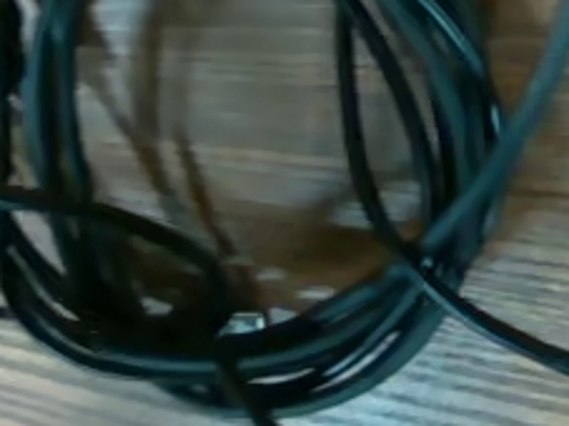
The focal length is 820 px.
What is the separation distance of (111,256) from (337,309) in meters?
0.06

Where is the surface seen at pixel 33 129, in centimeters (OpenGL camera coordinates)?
(-5.3, 1.8, -18.0)

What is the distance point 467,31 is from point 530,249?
0.04m

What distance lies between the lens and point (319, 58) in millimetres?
157

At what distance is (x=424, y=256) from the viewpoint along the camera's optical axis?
14.4cm

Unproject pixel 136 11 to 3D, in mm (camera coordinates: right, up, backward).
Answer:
(-31, 43, -177)

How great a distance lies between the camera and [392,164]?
0.15 m

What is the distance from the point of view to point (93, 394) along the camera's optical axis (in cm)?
22.2

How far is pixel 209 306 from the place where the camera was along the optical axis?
0.18 metres

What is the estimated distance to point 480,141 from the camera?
136 millimetres

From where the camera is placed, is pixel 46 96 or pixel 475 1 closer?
pixel 475 1

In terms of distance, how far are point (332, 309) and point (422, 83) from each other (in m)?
0.05

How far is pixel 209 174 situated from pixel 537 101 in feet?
0.25

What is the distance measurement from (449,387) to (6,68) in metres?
0.12

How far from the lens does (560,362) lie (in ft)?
0.48

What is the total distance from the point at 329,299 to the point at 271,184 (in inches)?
1.10

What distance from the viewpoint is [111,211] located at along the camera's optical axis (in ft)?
0.58

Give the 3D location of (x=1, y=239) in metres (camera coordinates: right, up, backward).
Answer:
(-0.062, -0.006, -0.189)

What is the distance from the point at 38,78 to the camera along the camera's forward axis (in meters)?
0.18

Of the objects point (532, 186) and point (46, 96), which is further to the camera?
point (46, 96)
